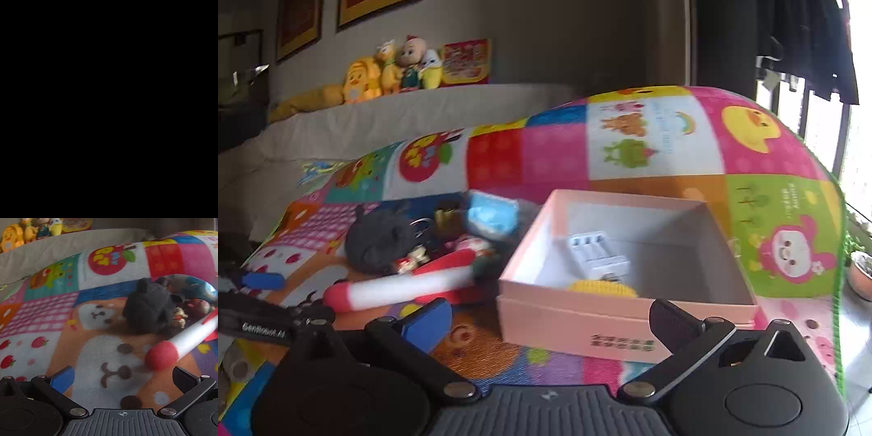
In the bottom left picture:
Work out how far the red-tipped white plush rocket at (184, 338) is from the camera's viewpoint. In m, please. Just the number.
0.182
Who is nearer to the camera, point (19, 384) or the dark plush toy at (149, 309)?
point (19, 384)
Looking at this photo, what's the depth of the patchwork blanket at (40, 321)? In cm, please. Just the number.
30.6
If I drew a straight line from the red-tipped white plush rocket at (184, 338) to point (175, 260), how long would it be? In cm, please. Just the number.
28.3
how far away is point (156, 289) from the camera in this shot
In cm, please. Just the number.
21.5
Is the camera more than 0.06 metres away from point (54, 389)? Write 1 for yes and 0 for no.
1
